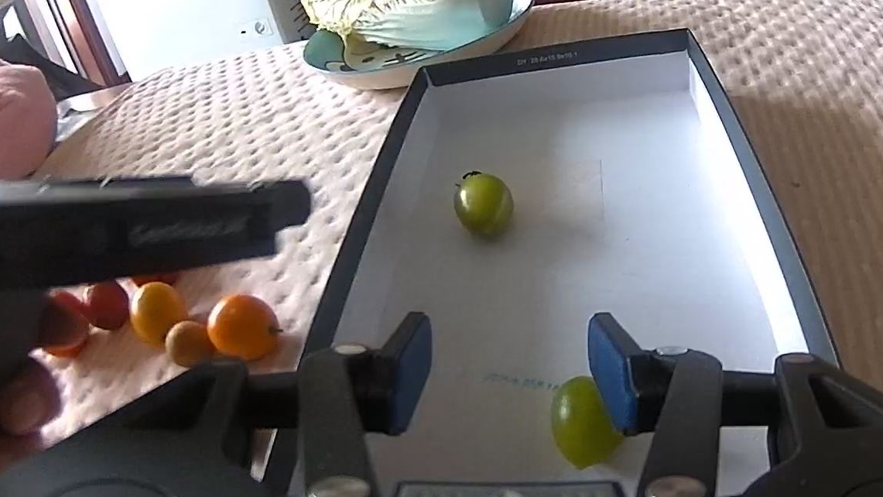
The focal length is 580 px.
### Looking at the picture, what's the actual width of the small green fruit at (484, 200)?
0.028 meters

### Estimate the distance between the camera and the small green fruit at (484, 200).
0.266 meters

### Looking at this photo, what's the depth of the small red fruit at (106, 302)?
0.266 meters

